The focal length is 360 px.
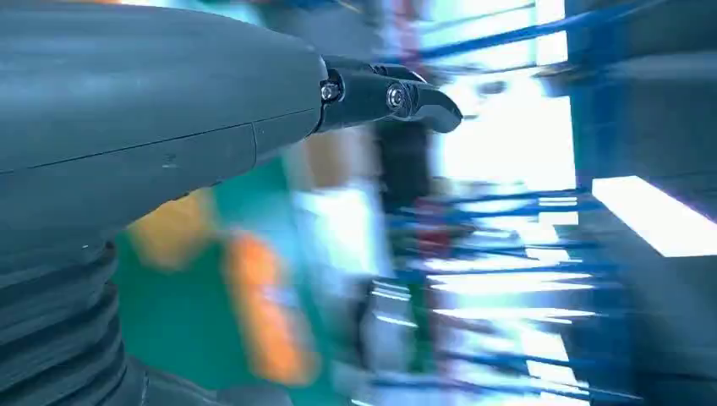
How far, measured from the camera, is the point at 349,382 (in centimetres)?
97.4

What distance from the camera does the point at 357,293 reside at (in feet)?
3.533

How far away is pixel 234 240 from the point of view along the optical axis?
58.5 cm
